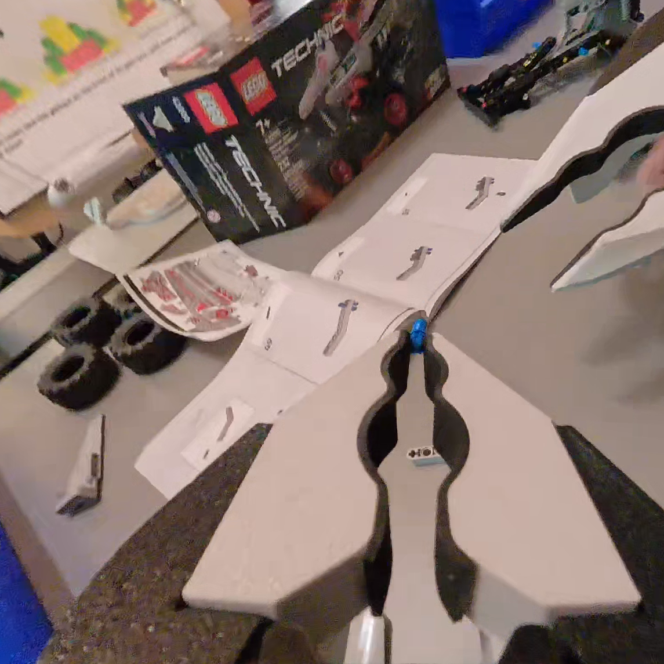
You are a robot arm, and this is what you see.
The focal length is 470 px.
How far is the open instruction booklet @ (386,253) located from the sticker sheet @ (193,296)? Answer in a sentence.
The vector from the open instruction booklet @ (386,253) to the sticker sheet @ (193,296) has a length of 7 inches.

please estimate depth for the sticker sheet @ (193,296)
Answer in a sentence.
The camera sees the sticker sheet @ (193,296) at a depth of 17 inches.

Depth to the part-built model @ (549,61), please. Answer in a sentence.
The estimated depth of the part-built model @ (549,61) from the camera is 18 inches.

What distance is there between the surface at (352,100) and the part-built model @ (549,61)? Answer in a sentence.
The real-world distance between the surface at (352,100) and the part-built model @ (549,61) is approximately 8 inches.

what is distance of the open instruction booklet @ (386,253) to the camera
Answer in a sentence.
The open instruction booklet @ (386,253) sits 15 inches from the camera.

